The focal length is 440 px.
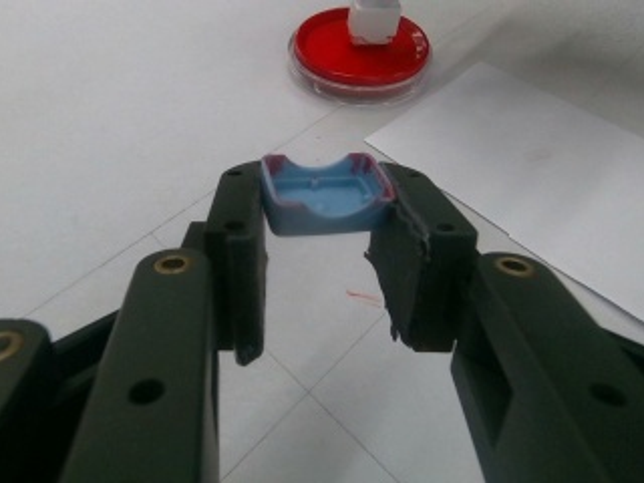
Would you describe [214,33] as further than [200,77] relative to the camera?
Yes

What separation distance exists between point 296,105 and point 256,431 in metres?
0.165

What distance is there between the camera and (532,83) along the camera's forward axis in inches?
10.07

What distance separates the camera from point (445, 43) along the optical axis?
277 millimetres

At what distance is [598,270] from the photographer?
0.181 metres

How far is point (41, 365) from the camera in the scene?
0.057 meters

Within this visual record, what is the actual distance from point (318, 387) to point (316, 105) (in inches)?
5.91

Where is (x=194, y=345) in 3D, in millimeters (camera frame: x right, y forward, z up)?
(-18, 59, -14)

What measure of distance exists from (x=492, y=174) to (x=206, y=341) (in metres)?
0.183

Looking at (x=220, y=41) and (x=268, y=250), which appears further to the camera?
(x=220, y=41)

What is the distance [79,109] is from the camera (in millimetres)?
221

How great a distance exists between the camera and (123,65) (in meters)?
0.246

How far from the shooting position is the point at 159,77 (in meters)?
0.241

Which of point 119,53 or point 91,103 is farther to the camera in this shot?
point 119,53

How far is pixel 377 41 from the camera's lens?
24.3 cm

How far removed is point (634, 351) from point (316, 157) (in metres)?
0.157

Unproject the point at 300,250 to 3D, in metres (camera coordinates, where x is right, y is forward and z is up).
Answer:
(-0.009, 0.178, -0.004)

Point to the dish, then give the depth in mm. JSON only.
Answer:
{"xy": [359, 51], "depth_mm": 244}
